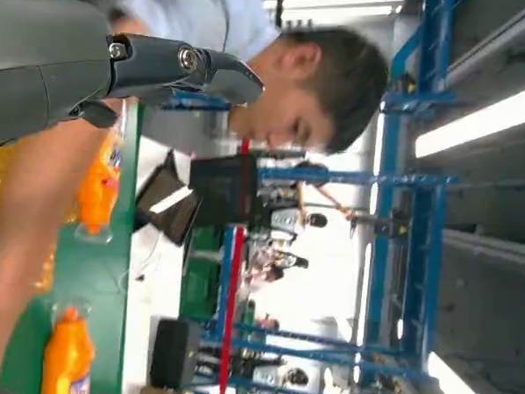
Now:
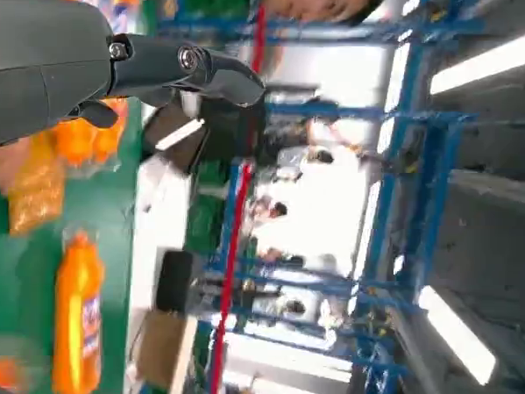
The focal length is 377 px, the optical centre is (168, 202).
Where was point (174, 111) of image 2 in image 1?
[168, 178]
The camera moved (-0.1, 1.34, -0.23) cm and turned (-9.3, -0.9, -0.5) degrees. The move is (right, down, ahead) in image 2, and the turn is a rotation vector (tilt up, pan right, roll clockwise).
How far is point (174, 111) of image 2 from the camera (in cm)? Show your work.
Same point in image 1: (168, 178)
Lens distortion: small
Corrected for the turn = (168, 178) rotated by (9.3, 0.9, 0.5) degrees = (174, 115)
Shift in y = 115 - 111 = 4 px, too small to triangulate
Estimated depth ≈ 82.1 cm
